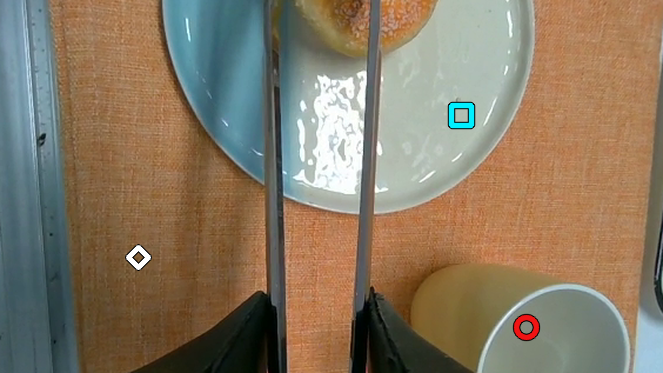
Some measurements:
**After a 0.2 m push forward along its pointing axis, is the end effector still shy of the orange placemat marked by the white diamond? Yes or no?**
No

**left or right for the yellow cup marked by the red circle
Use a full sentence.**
To center on the yellow cup marked by the red circle, the arm must translate right.

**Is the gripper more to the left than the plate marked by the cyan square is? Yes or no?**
Yes

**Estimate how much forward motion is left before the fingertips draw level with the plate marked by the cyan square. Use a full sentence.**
Along the gripper's pointing direction, the plate marked by the cyan square lies ahead of the fingertips by 0.156 m.

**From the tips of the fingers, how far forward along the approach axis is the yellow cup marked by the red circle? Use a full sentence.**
The remaining forward travel before the fingers are even with the yellow cup marked by the red circle is 0.038 m.

